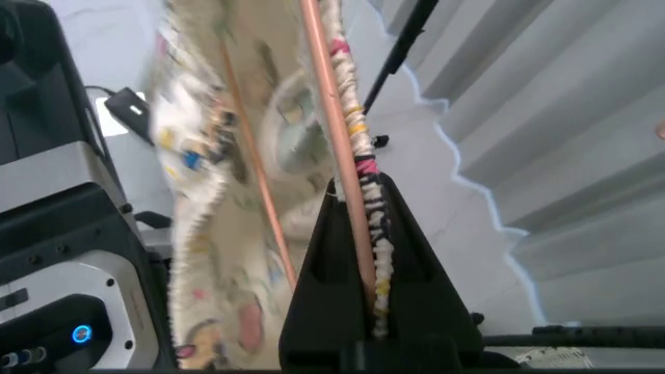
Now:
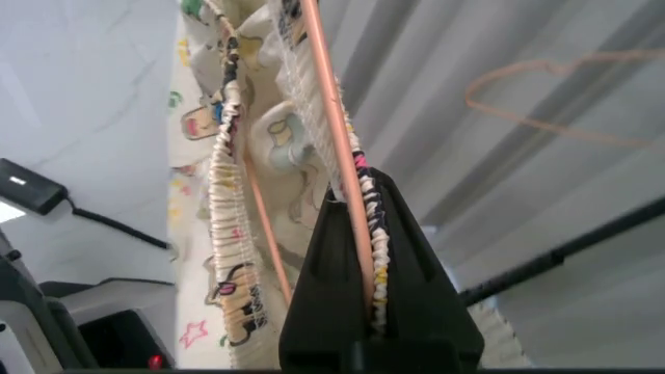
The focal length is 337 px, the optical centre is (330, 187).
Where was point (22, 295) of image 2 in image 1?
[129, 250]
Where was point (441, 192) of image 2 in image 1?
[545, 199]
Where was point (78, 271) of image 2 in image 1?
[173, 202]
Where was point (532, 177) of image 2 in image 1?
out of view
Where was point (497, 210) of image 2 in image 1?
[613, 237]
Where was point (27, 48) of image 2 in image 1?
out of view
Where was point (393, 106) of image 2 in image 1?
[512, 91]
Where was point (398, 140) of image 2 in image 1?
[508, 131]
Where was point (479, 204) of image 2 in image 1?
[591, 224]
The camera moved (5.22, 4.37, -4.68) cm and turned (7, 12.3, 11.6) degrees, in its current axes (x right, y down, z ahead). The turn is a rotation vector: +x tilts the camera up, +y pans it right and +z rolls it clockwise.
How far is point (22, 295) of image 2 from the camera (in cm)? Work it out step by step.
Same point in image 1: (129, 250)
Lens distortion: too large to triangulate
Depth by eye ≈ 32.6 cm
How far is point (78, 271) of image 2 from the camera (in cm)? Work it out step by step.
Same point in image 1: (173, 202)
Lens distortion: small
With the camera's turn undone = (173, 202) rotated by (-7, -12.3, -11.6) degrees = (82, 293)
Shift in y = 293 - 271 = 22 px
Pixels from centre = 293 - 187 = 106 px
Depth = (focal length × move down - pixels from centre × move ahead) / shift = (337 × 4.37 - 106 × (-4.68)) / 22 = (1472.69 - (-496.08)) / 22 = 1968.77 / 22 = 89.5 cm
